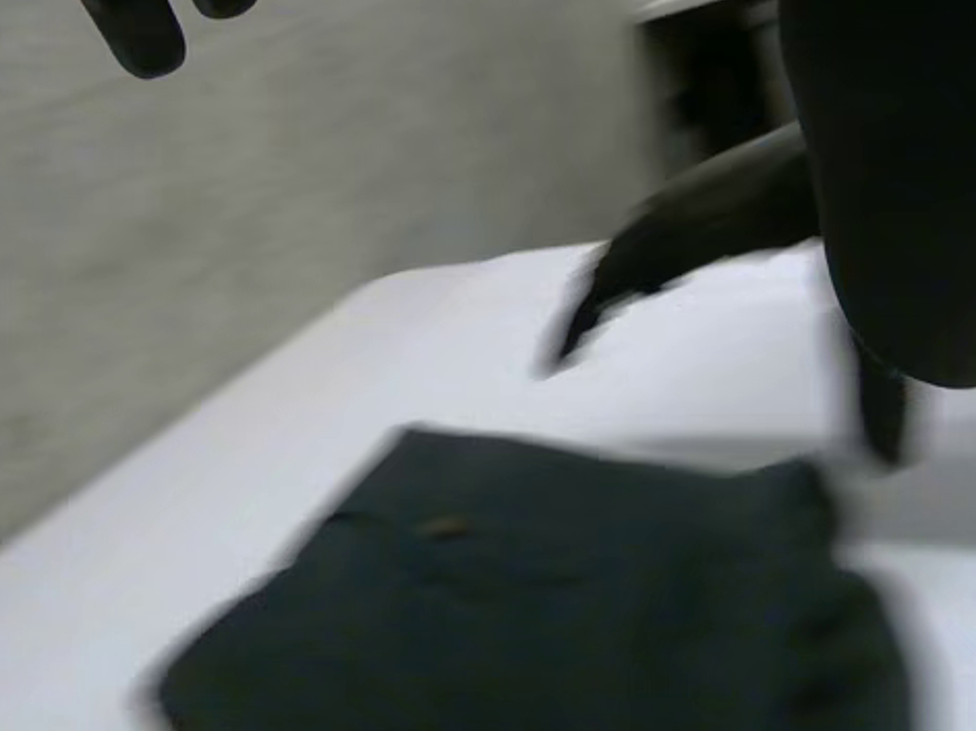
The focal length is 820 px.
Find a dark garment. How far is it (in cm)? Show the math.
Pixel: (500, 589)
Endpoints: (264, 587), (869, 587)
Size in pixels = 869 - 264 = 605 px
True size ≈ 28.4 cm
Distance = focal length * true size / size in pixels = 820 * 28.4 / 605 = 38.5 cm
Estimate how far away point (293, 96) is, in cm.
90.8
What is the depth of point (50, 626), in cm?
48.4
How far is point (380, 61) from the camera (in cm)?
103.5
